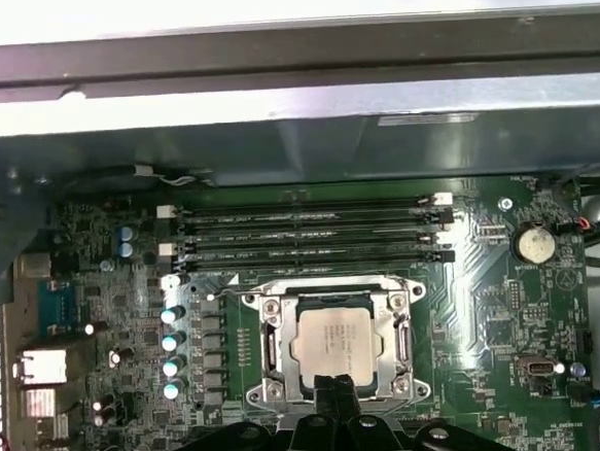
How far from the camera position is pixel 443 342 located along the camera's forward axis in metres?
0.224

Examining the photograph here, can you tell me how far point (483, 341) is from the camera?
22.3cm

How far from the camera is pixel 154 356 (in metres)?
0.231

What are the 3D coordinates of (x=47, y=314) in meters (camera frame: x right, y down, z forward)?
(-0.139, 0.049, 0.225)

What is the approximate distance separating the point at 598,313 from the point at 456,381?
0.098 m

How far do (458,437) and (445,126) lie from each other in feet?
0.304

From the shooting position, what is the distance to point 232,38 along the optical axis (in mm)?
83

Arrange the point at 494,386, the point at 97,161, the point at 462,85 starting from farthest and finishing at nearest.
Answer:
the point at 494,386
the point at 97,161
the point at 462,85

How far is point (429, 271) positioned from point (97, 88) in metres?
0.190

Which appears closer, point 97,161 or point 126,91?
point 126,91

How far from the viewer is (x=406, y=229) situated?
0.741 feet

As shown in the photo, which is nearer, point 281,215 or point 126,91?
point 126,91

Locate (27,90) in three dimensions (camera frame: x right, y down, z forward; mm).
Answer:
(-57, -28, 86)

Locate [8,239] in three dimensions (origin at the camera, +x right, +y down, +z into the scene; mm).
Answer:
(-123, 6, 174)

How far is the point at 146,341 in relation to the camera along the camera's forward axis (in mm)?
231

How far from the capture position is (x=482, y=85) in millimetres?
82

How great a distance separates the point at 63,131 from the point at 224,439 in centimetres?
8.2

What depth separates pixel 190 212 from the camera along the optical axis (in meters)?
0.230

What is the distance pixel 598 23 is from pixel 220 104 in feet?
0.255

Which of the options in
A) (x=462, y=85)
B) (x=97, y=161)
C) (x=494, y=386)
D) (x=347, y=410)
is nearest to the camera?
(x=462, y=85)

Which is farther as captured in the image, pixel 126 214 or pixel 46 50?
pixel 126 214

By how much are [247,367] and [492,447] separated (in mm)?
153

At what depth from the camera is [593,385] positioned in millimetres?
232
